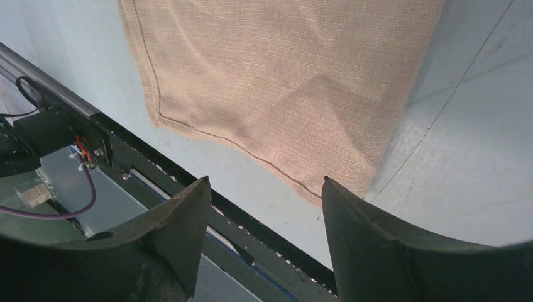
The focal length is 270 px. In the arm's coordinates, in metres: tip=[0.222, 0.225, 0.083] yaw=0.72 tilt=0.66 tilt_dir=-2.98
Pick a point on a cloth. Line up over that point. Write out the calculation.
Cloth: pixel (278, 77)
Going straight down, the gripper lands at: (317, 132)
Error right in the picture ≈ -0.034 m
Error up in the picture ≈ 0.035 m
Picture right, in the arm's axes = (cos(yaw), sin(yaw)) = (cos(0.72), sin(0.72)) = (0.752, 0.659)
Picture up, in the arm's axes = (-sin(yaw), cos(yaw)) = (-0.659, 0.752)
Move = error right × picture right + error up × picture up = -0.034 × (0.752, 0.659) + 0.035 × (-0.659, 0.752) = (-0.049, 0.004) m
Target = tip + move = (0.222, 0.225) + (-0.049, 0.004) = (0.173, 0.229) m
Distance to move = √((-0.049)² + 0.004²) = 0.049 m
Lined up before moving (within 0.02 m)? 0.049 ≥ 0.02, so no
